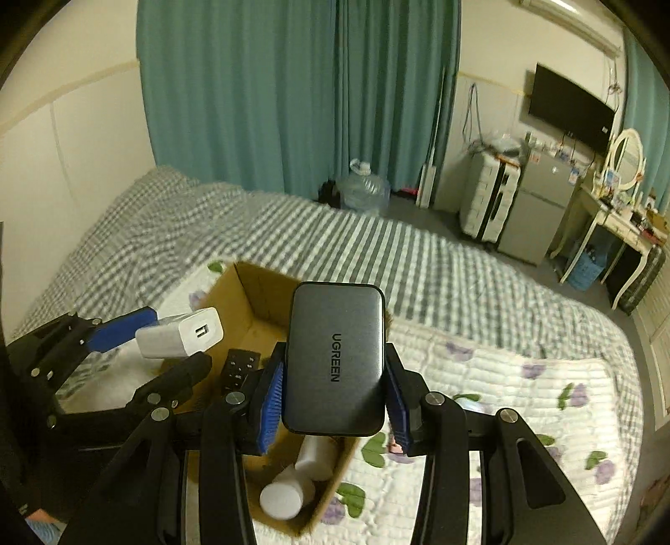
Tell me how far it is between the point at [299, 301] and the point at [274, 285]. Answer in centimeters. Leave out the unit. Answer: 19.1
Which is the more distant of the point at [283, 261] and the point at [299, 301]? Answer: point at [283, 261]
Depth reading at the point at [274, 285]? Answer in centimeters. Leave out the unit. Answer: 28.0
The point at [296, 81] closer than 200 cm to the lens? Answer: Yes.
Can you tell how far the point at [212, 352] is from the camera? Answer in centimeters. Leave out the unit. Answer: 26.9
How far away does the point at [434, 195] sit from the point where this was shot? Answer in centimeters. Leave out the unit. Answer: 192.8
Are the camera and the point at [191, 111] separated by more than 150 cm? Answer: No.
